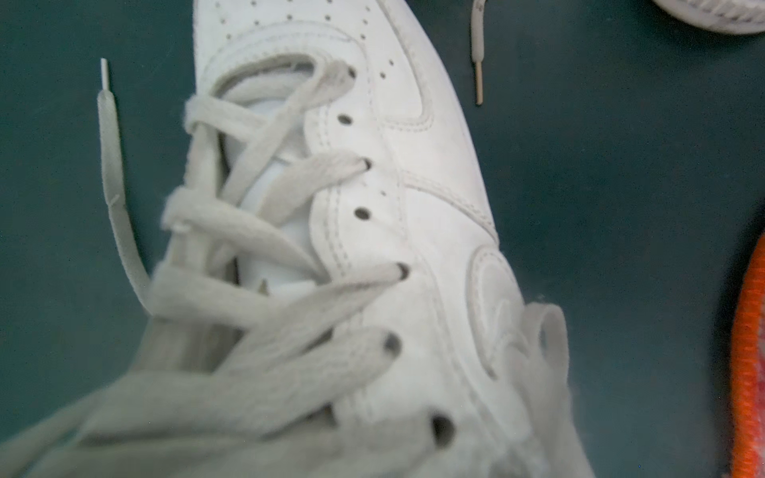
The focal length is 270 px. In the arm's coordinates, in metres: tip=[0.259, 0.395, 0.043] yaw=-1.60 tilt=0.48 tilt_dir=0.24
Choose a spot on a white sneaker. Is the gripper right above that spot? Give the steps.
White sneaker: at (346, 211)
Spot straight below the gripper: (407, 347)
Gap right in the image ≈ -0.011 m
Gap up in the image ≈ 0.057 m
Image right, in the arm's axes = (cos(yaw), sin(yaw)) = (cos(-1.60), sin(-1.60)) = (-0.029, -1.000)
Image up, in the arm's axes = (-sin(yaw), cos(yaw)) = (1.000, -0.029)
Move = gap right · image right + gap up · image up = -0.011 · (-0.029, -1.000) + 0.057 · (1.000, -0.029) = (0.057, 0.009) m
Target = tip + move = (0.259, 0.395) + (0.057, 0.009) = (0.316, 0.404) m
Length of the move = √(0.057² + 0.009²) = 0.058 m
Lined up (within 0.02 m)? 0.058 ≥ 0.02, so no
